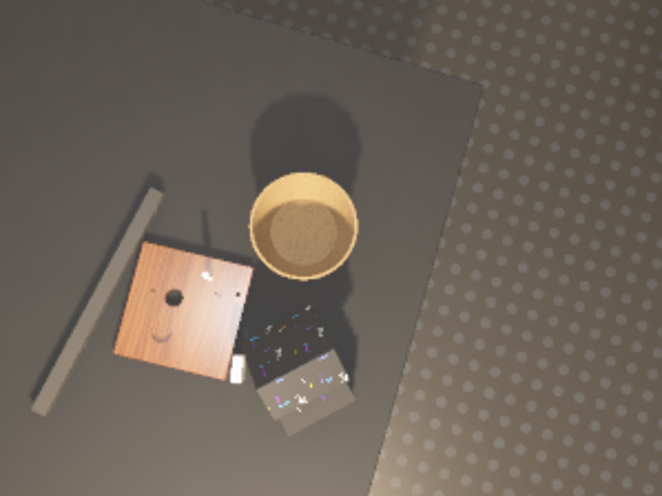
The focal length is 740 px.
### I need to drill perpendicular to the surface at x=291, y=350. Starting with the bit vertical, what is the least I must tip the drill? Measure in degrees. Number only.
54

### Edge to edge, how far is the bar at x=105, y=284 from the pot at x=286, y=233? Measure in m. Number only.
0.12

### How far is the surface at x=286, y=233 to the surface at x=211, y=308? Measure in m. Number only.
0.13

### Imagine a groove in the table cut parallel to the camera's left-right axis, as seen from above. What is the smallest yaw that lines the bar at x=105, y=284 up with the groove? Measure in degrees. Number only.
64

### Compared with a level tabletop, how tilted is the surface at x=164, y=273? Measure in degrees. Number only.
0

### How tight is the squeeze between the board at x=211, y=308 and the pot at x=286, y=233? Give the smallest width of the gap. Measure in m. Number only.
0.03

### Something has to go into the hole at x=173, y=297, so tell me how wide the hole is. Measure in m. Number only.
0.02

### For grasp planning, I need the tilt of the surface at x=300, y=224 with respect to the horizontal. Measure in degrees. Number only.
0

